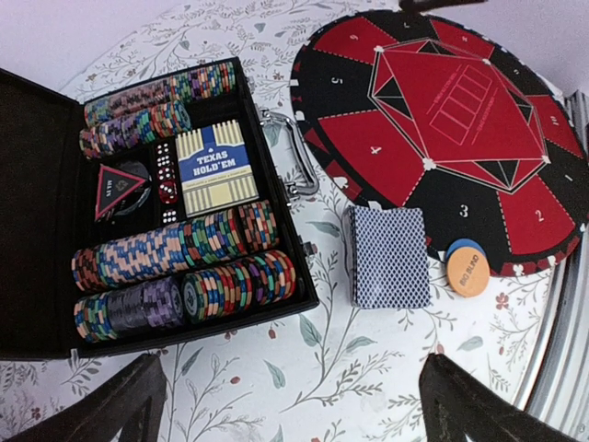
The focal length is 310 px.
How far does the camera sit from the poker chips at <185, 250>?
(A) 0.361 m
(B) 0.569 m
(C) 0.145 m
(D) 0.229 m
(D)
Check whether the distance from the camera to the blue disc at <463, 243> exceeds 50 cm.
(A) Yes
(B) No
(B)
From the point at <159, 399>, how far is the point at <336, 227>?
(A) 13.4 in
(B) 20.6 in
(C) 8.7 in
(C)
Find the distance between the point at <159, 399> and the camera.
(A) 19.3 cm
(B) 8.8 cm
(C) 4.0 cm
(B)
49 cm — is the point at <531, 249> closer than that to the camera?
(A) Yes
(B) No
(A)
